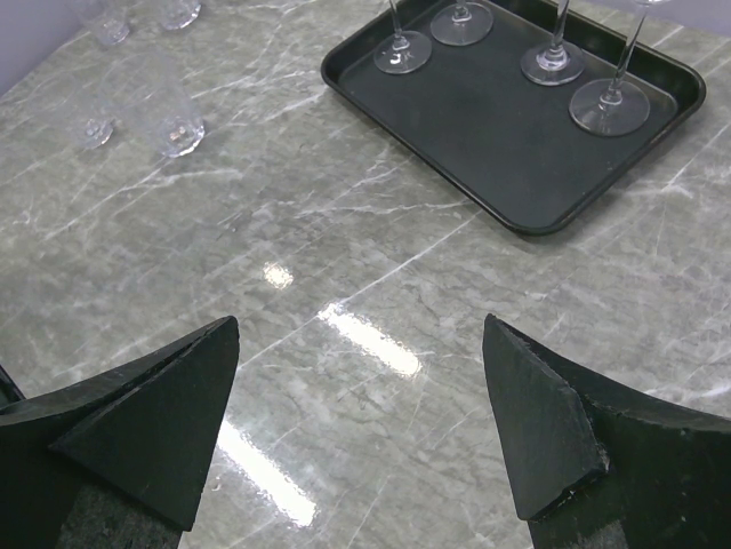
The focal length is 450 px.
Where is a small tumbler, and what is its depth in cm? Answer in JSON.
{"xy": [70, 109], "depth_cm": 62.3}
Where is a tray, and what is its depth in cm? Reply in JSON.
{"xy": [496, 132], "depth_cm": 45.7}
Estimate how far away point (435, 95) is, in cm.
49.5
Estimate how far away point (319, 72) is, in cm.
55.1
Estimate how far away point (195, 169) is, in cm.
52.2
